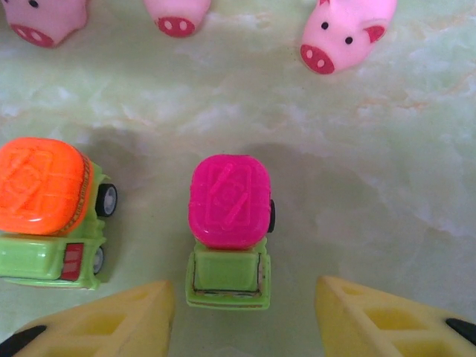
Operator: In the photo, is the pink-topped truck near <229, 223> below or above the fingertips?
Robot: above
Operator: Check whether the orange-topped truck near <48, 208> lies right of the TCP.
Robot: nope
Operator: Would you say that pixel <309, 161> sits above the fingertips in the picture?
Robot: yep
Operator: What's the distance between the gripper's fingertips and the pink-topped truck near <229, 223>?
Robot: approx 1 inch
